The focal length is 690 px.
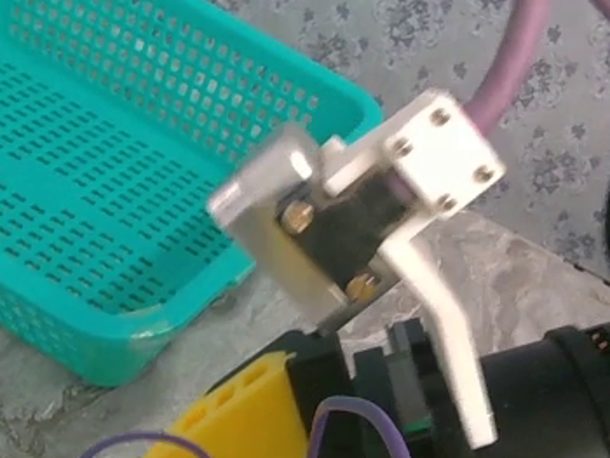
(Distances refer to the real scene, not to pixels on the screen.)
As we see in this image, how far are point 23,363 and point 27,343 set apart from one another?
0.48 inches

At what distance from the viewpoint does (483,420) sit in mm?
143

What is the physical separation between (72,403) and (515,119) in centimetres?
42.0

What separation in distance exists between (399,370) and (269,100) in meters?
0.349

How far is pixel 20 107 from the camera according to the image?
52.8cm

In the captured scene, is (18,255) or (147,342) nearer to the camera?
(147,342)

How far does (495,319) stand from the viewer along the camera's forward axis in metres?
0.494

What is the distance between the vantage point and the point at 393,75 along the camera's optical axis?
0.621 m

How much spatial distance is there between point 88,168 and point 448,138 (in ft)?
1.353

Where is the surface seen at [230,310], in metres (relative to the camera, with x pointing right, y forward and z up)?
(-0.046, 0.443, -0.052)

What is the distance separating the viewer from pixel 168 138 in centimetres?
53.8

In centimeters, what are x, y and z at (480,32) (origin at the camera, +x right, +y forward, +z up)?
(14.6, 56.4, 16.5)

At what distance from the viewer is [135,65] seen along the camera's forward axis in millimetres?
534

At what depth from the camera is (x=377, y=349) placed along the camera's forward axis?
0.183m

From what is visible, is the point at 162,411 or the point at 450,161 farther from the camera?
the point at 162,411

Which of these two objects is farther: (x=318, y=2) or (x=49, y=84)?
(x=318, y=2)

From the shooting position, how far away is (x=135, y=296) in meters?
0.430

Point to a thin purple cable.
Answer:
(399, 457)
